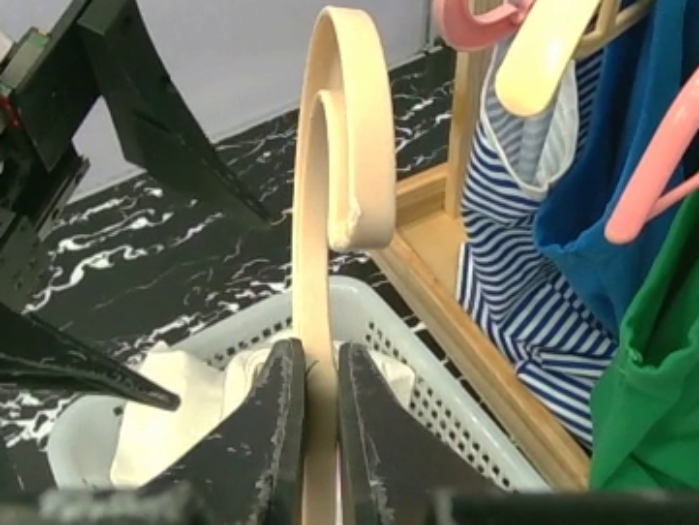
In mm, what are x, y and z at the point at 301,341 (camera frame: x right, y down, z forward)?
(-9, 15, 141)

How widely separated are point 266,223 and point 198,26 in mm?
576

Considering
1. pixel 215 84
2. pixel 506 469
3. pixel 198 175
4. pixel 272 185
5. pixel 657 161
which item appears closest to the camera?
pixel 657 161

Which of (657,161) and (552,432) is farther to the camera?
(552,432)

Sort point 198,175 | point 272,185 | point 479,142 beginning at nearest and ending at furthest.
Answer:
point 198,175, point 479,142, point 272,185

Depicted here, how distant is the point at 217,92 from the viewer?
91.0 cm

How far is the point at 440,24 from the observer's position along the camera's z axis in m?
0.324

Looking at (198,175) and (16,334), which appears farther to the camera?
(198,175)

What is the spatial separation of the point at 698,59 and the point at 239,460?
0.318 meters

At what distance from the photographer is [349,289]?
59.6 cm

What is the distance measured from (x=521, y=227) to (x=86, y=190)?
0.541 meters

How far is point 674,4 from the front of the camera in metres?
0.300

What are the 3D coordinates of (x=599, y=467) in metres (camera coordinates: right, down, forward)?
(0.144, 0.118, 0.440)

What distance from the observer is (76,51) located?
27.2 cm

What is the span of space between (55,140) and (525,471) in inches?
14.02

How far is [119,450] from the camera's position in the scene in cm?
55.0

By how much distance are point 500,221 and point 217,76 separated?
0.558 meters

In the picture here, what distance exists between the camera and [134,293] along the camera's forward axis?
0.736 metres

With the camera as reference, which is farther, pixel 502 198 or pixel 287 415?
pixel 502 198

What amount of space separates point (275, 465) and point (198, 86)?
866 millimetres

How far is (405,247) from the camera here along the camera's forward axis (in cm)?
70.1

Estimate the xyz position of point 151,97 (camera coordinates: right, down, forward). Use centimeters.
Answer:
(-7.8, -6.5, 29.5)

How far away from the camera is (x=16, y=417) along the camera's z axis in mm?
650
